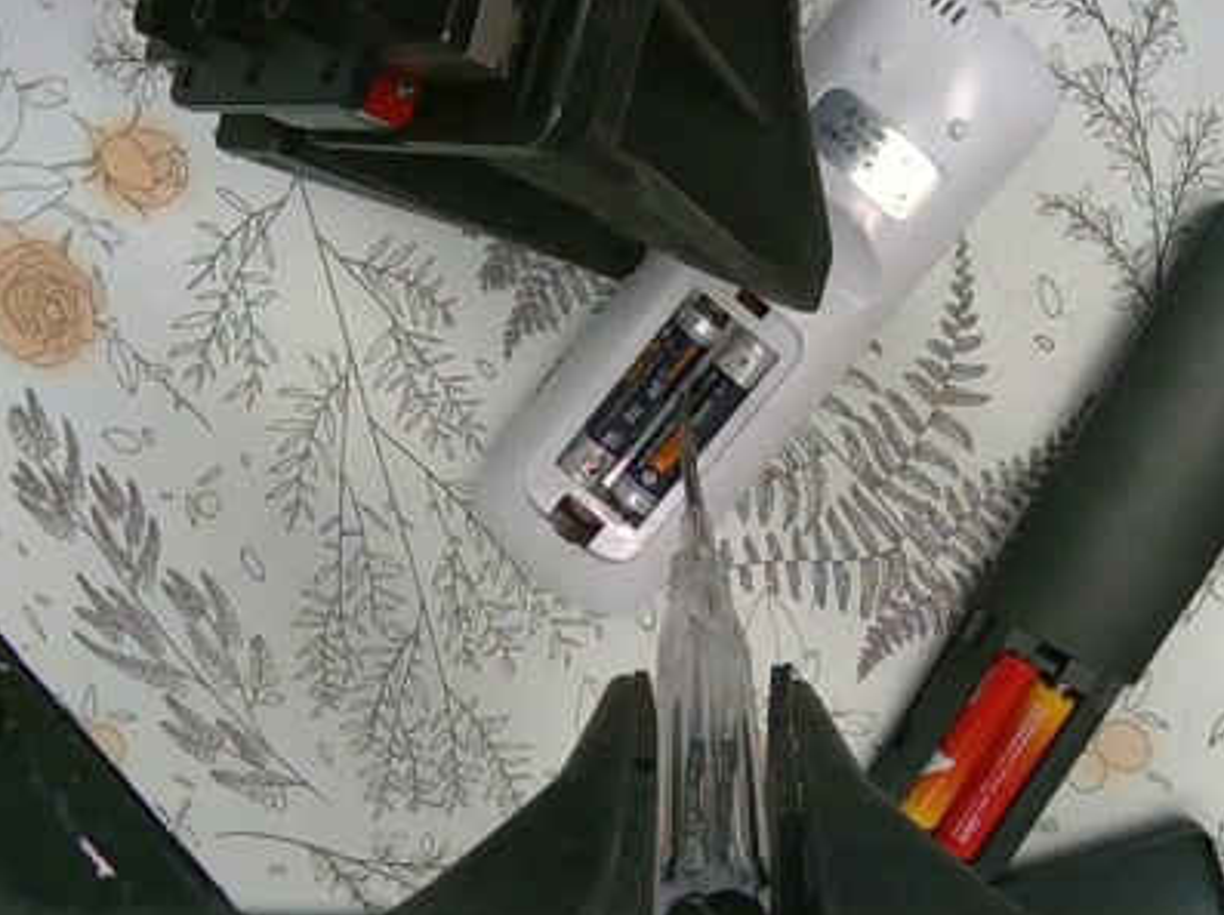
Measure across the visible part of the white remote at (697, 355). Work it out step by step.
Real size ~ 14.4 cm
Edge pixels: (518, 569), (990, 7)
Size in pixels = sqrt((990 - 518)**2 + (569 - 7)**2) = 734 px
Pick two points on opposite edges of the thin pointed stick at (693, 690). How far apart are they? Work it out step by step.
Real size ~ 1.1 cm
Edge pixels: (655, 690), (753, 690)
Size in pixels = 753 - 655 = 98 px
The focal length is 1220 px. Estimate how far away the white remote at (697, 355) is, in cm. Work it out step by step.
Distance from the camera = focal length * real size / size in pixels = 1220 * 14.4 / 734 = 23.9 cm
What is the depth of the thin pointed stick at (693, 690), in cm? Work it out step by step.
Distance from the camera = focal length * real size / size in pixels = 1220 * 1.1 / 98 = 13.7 cm
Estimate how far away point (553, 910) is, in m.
0.08
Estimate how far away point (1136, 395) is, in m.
0.24
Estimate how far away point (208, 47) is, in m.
0.17
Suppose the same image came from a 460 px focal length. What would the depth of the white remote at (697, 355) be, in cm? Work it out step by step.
Distance from the camera = focal length * real size / size in pixels = 460 * 14.4 / 734 = 9.0 cm
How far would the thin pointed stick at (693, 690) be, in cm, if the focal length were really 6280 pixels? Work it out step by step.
Distance from the camera = focal length * real size / size in pixels = 6280 * 1.1 / 98 = 70.5 cm
